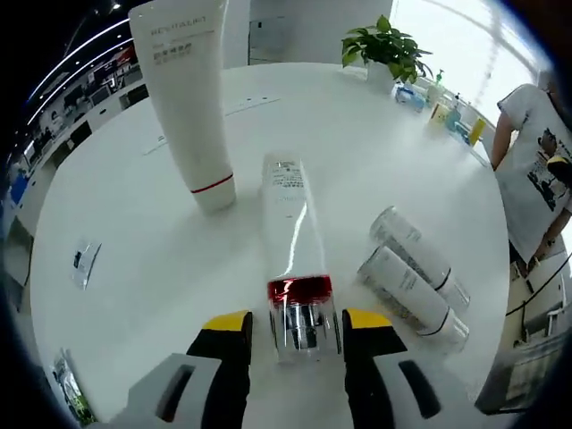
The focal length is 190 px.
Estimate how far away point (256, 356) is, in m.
0.10
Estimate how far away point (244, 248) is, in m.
0.15
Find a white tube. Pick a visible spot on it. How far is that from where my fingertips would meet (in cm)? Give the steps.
Where the fingertips would meet: at (290, 298), depth: about 12.4 cm
White tube: at (300, 299), depth: about 10.0 cm
Forward = object depth - fingertip depth = 10.0 - 12.4 = -2.4 cm
Right of the fingertips: about 0.6 cm
Down from the fingertips: about -0.9 cm
Distance = sqrt(forward^2 + right^2 + down^2) = sqrt((-2.4)^2 + 0.6^2 + (-0.9)^2) = 2.6 cm
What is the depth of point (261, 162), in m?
0.21
